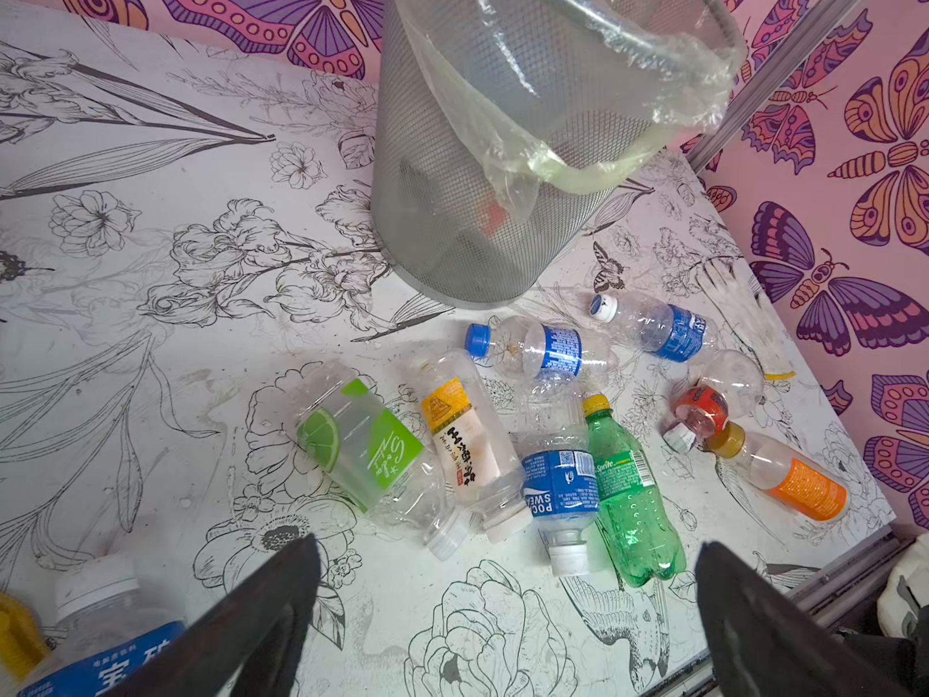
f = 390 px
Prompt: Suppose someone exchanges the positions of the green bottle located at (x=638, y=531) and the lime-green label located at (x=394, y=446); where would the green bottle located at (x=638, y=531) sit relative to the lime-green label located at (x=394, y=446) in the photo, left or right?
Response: left

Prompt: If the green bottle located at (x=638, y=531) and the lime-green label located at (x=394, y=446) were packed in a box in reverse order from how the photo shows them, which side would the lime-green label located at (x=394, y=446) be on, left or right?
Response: right

